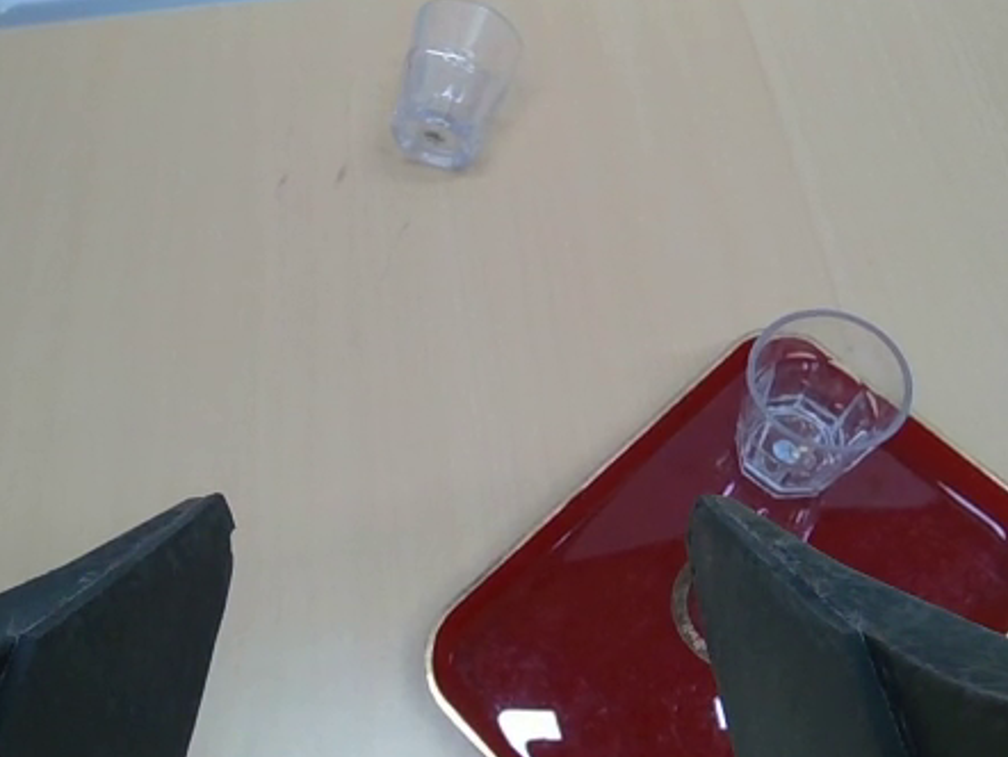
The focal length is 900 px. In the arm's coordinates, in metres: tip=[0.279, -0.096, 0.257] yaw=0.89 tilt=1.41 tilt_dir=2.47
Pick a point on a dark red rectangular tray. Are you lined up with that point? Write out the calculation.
Dark red rectangular tray: at (562, 664)
Where the gripper would land if lowered straight down: (509, 751)
Error right in the picture ≈ 0.022 m
Error up in the picture ≈ 0.035 m
Picture right, in the arm's axes = (cos(yaw), sin(yaw)) = (cos(0.89), sin(0.89)) = (0.629, 0.777)
Picture up, in the arm's axes = (-sin(yaw), cos(yaw)) = (-0.777, 0.629)
Move = error right · picture right + error up · picture up = 0.022 · (0.629, 0.777) + 0.035 · (-0.777, 0.629) = (-0.013, 0.039) m
Target = tip + move = (0.279, -0.096) + (-0.013, 0.039) = (0.266, -0.057) m
Distance to move = √((-0.013)² + 0.039²) = 0.041 m
Lined up (within 0.02 m)? 0.041 ≥ 0.02, so no
